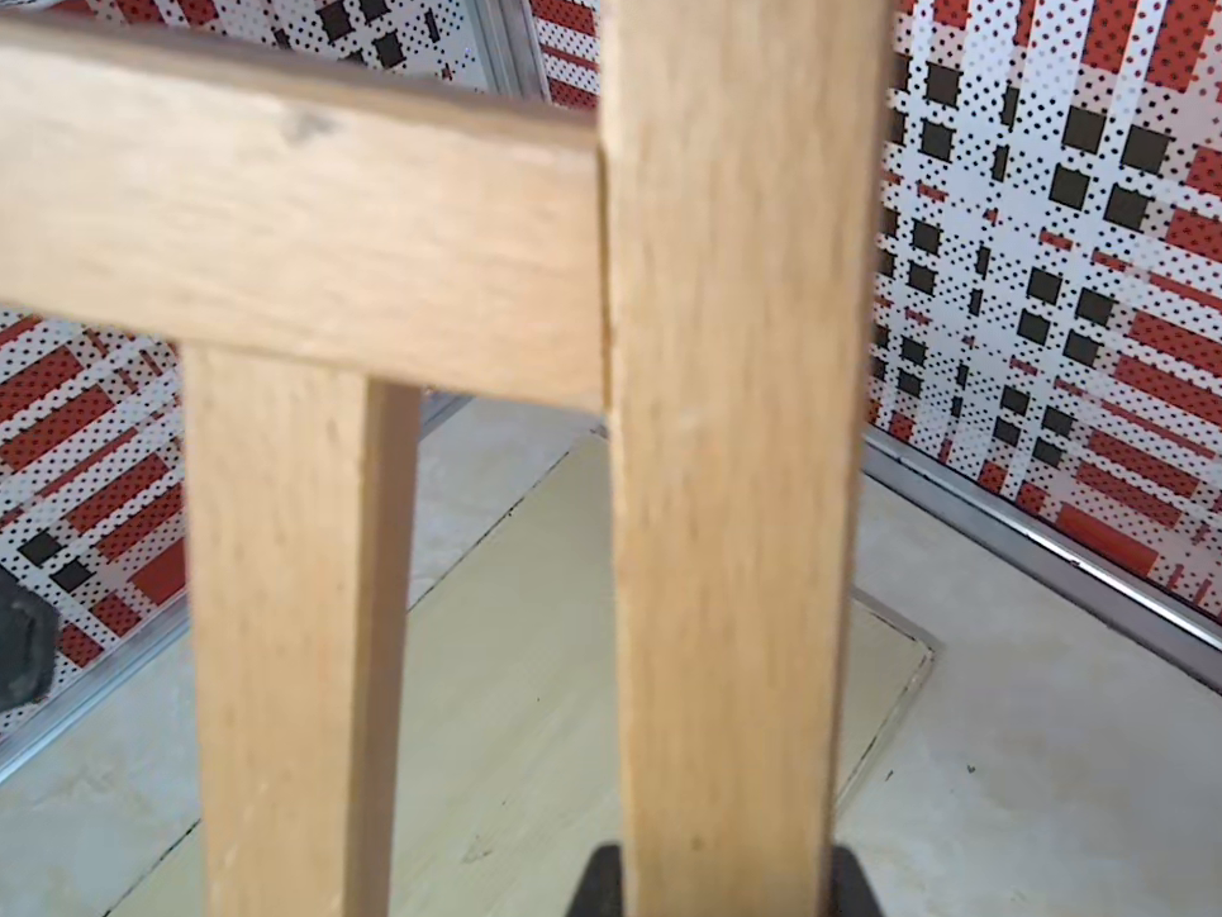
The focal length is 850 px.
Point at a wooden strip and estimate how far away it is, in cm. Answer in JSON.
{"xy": [204, 194], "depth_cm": 6.2}
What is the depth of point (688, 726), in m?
0.070
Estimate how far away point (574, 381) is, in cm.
6.3
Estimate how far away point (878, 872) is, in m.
0.474
